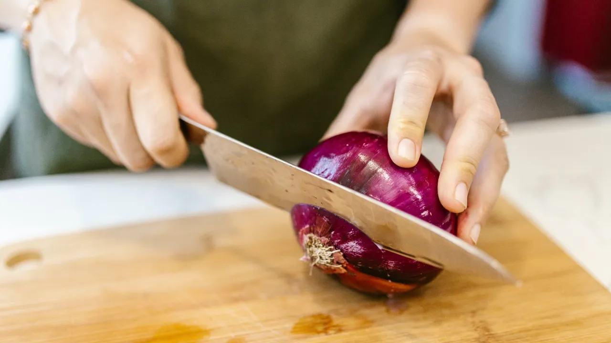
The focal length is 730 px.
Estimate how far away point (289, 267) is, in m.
0.438
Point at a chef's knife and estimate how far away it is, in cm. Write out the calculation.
Location: (342, 203)
Edges: (183, 130), (515, 281)
Apparent size = sqrt((515 - 183)^2 + (281 - 130)^2) = 365 px
True size: about 18.4 cm
Distance = focal length * true size / apparent size = 730 * 18.4 / 365 = 36.8 cm
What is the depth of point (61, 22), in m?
0.437
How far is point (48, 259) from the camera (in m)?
0.451
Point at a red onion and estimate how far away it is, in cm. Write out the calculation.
Location: (380, 186)
Edges: (355, 132), (380, 293)
Apparent size = sqrt((380 - 355)^2 + (293 - 132)^2) = 163 px
True size: about 8.6 cm
Distance = focal length * true size / apparent size = 730 * 8.6 / 163 = 38.5 cm
